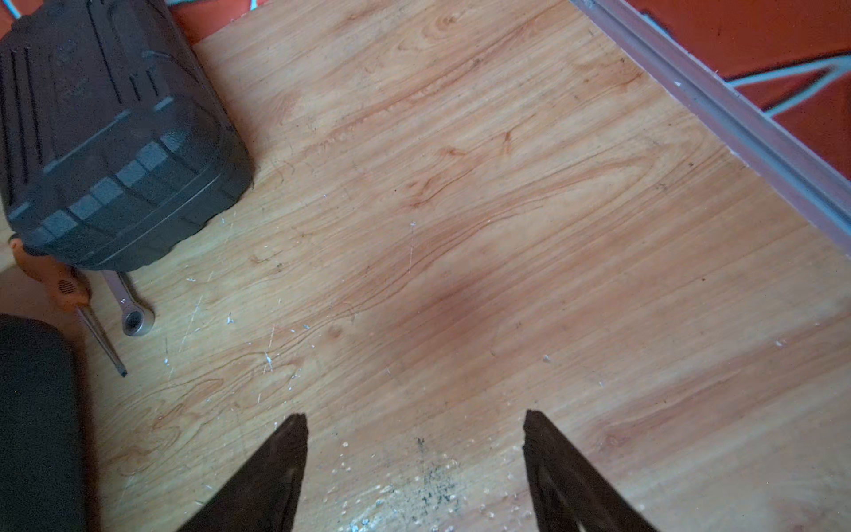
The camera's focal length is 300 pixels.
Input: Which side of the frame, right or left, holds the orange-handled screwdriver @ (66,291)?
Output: Left.
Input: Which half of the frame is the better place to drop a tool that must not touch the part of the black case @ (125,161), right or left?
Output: Right.
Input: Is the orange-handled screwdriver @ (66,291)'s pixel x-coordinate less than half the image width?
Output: Yes.
